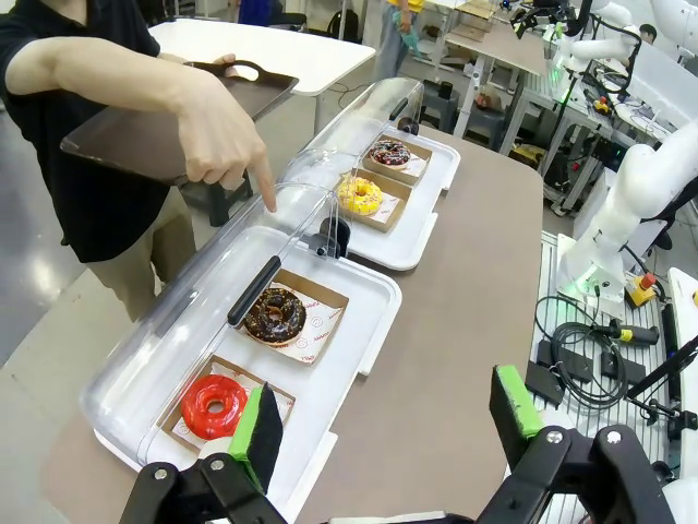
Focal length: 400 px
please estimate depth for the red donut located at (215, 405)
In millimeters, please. 479 millimeters.
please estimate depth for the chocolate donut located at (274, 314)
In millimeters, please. 578 millimeters.
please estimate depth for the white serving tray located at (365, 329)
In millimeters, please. 613 millimeters.
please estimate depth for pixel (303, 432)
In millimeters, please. 494 millimeters.
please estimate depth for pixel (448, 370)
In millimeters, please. 591 millimeters.
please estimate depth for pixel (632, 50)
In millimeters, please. 1558 millimeters.
